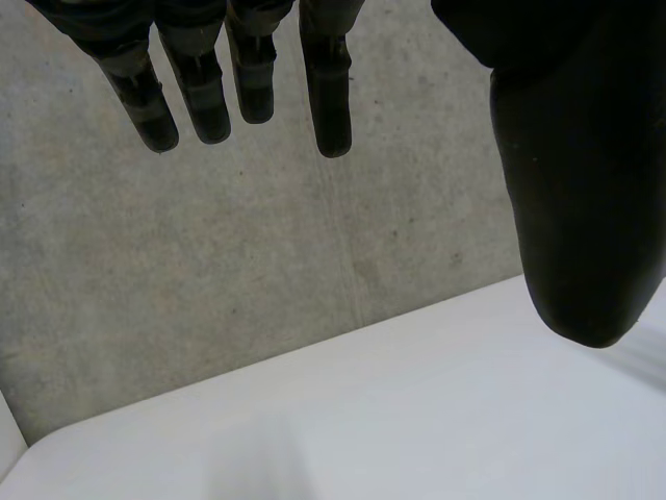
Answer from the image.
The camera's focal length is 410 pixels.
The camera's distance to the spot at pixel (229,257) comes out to 67.0 centimetres.
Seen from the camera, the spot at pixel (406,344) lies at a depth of 65.8 centimetres.
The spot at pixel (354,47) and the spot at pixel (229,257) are 39.9 centimetres apart.
